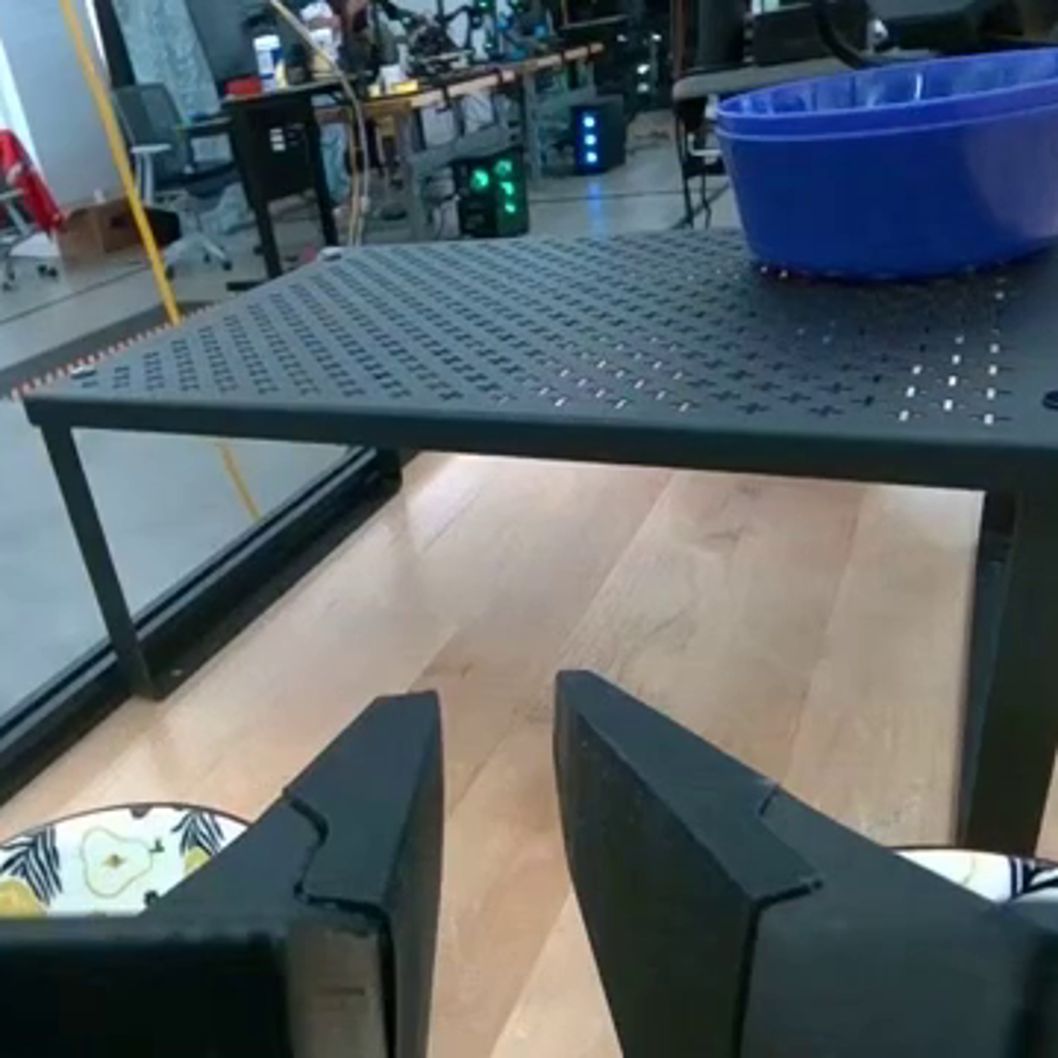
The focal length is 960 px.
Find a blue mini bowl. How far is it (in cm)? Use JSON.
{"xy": [938, 201], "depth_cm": 27.0}
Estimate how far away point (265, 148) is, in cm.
313.3
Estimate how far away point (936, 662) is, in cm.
33.8
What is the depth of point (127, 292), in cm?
372.2
